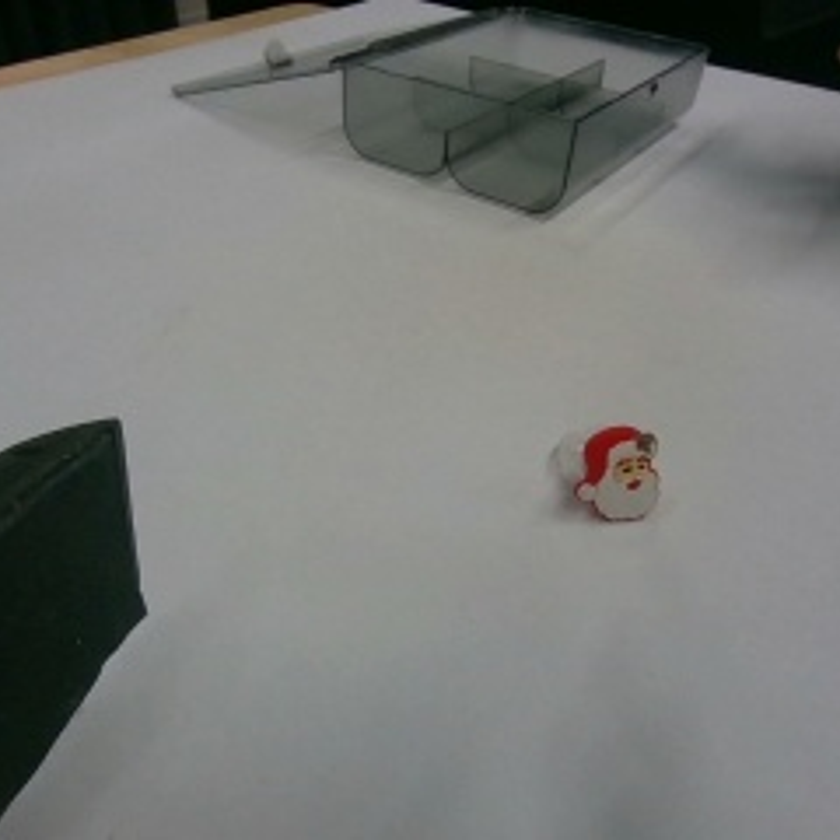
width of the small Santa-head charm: 2.5cm
